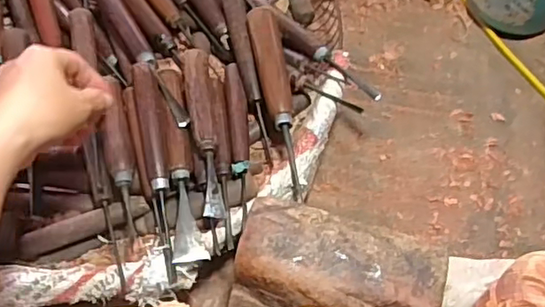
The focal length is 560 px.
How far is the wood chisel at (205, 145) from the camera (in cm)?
50.5
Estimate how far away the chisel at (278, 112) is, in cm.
51.7
